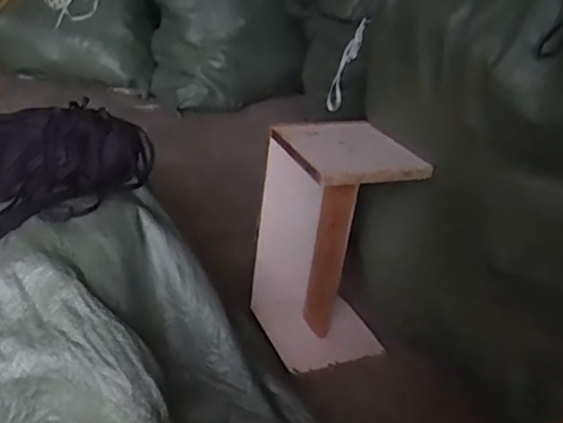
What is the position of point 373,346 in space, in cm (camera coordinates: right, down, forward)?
(18.8, 27.5, 116.4)

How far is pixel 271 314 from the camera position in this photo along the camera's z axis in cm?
119.8

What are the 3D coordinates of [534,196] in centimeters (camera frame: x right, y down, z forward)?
(38.7, -2.3, 87.4)

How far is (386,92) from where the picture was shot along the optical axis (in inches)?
36.25

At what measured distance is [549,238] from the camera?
84.0 centimetres

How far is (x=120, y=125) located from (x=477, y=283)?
62.1cm

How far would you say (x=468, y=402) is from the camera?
99.8cm

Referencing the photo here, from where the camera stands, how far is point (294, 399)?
0.94m

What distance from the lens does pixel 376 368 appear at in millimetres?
1110

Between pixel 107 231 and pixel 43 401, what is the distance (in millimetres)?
223

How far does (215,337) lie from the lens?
2.808ft

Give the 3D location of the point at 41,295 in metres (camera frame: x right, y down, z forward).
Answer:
(-0.277, 0.096, 0.659)

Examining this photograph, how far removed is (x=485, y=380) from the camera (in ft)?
3.22

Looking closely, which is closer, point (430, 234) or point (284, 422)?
point (284, 422)

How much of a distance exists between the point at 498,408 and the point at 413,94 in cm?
54.3

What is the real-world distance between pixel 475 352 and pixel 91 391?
0.66 metres

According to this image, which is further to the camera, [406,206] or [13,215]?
[406,206]

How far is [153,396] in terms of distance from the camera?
64.6cm

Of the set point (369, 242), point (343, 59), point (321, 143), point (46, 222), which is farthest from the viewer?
point (343, 59)

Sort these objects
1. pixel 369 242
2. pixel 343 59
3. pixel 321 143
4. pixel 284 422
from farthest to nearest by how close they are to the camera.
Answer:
pixel 343 59, pixel 369 242, pixel 321 143, pixel 284 422

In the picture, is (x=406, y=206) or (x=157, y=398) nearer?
(x=157, y=398)

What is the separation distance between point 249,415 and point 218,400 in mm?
52

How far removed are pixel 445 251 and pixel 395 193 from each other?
141mm
